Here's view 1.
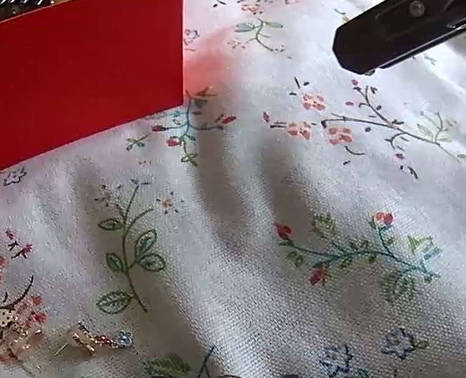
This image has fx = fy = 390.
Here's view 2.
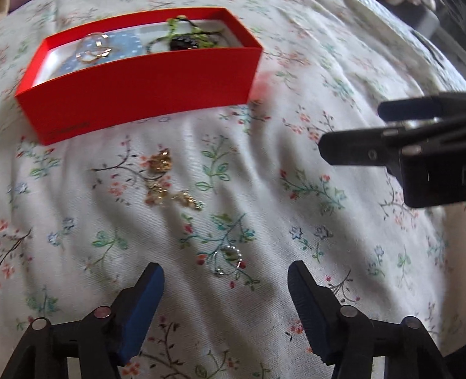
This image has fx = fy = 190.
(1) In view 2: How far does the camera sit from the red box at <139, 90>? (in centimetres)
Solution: 14.2 cm.
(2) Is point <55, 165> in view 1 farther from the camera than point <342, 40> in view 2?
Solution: Nope.
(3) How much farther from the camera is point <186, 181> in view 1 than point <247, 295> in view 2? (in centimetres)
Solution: 3.5 cm.
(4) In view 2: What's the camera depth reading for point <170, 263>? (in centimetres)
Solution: 12.5 cm.
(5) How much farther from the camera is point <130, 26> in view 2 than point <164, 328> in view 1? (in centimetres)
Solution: 3.8 cm.
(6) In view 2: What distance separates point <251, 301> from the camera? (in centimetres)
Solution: 12.0 cm.
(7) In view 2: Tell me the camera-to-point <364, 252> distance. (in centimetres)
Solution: 14.1 cm.
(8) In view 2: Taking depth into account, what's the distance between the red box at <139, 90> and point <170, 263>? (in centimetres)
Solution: 11.8 cm.
